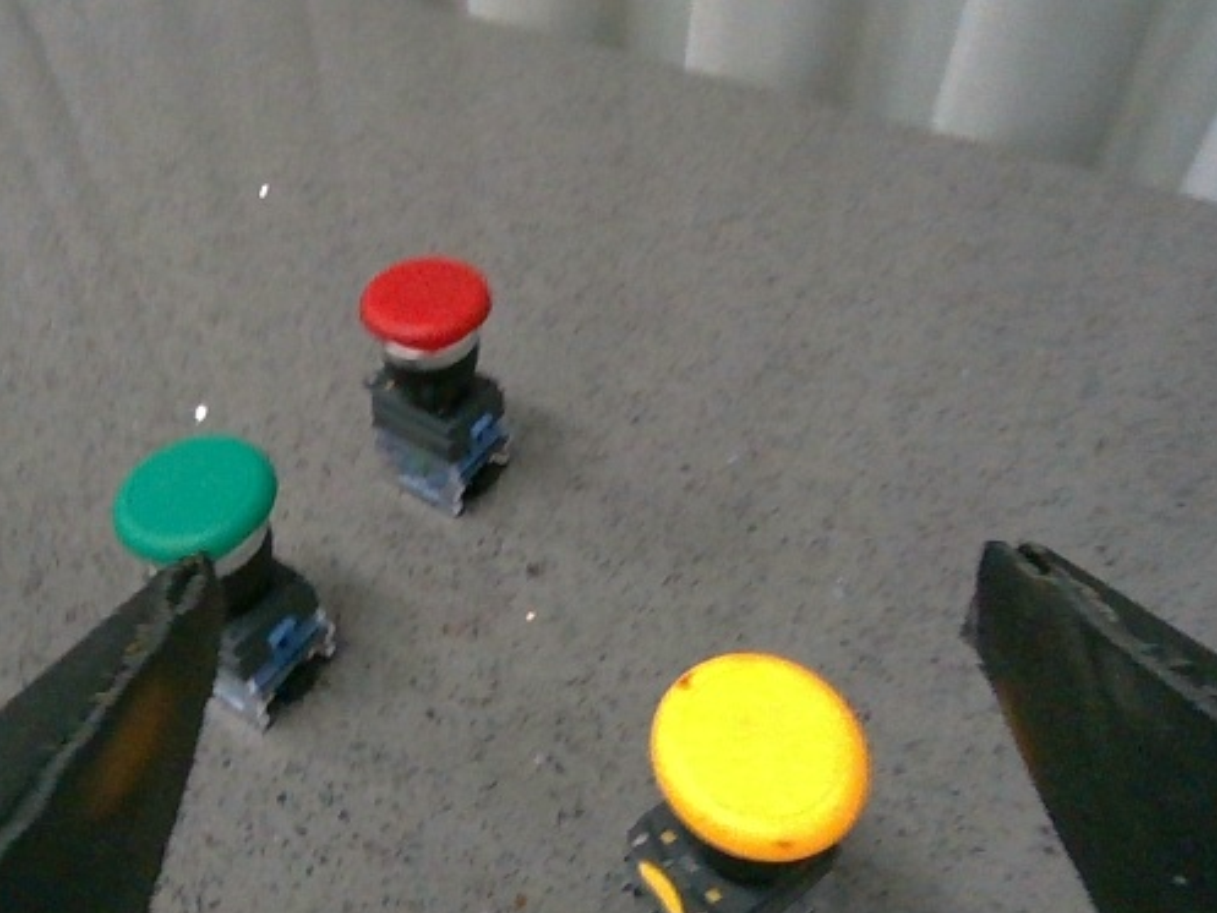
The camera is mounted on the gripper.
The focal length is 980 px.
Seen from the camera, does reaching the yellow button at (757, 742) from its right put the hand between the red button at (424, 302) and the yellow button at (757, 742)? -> no
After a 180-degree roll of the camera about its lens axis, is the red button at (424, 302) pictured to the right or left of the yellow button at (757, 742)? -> right
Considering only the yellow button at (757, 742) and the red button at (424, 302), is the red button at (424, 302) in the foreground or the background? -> the background
